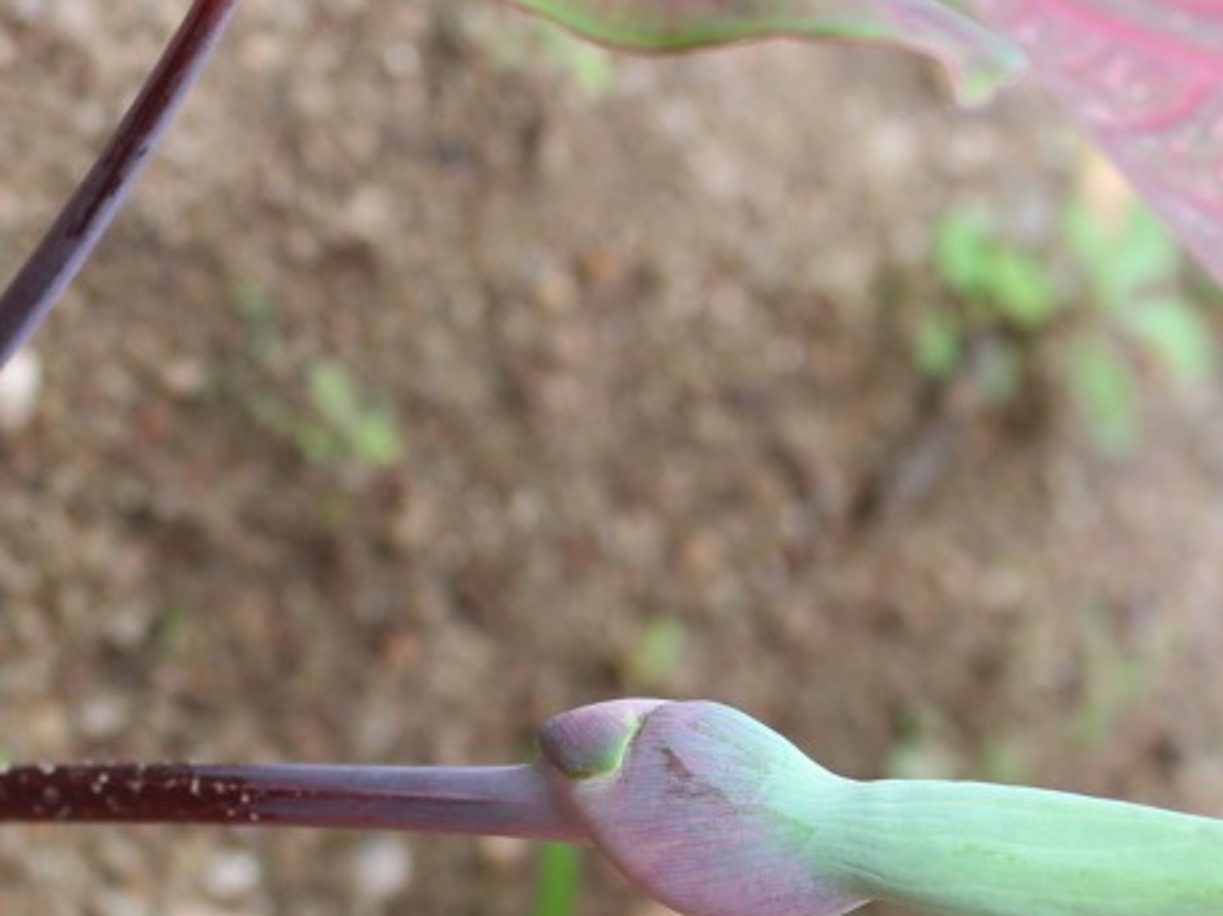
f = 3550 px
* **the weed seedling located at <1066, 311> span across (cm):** 4.4
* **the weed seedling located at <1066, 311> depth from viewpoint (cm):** 57.4
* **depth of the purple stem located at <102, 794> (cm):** 33.3
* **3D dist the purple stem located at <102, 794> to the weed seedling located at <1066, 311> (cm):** 27.7
